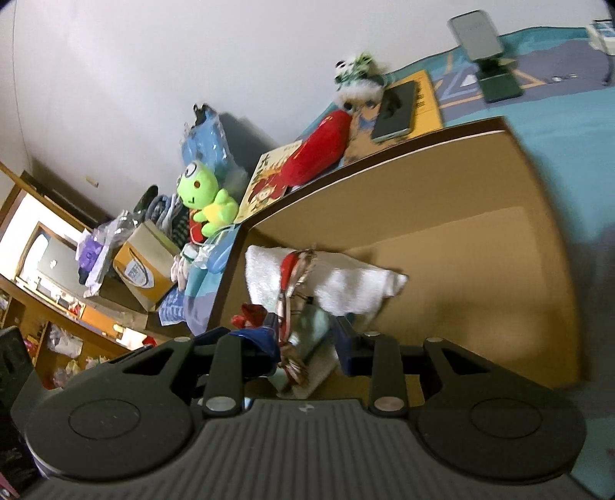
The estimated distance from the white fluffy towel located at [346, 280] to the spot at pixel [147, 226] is 24.6 inches.
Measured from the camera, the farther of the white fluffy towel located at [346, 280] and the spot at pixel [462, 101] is the spot at pixel [462, 101].
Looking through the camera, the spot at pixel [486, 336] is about 7.7 inches away.
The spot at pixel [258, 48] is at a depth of 19.3 inches.
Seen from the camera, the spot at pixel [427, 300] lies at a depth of 9.9 inches.
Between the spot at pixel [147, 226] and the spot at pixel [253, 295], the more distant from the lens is the spot at pixel [147, 226].
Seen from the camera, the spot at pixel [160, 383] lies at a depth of 2.5 inches.
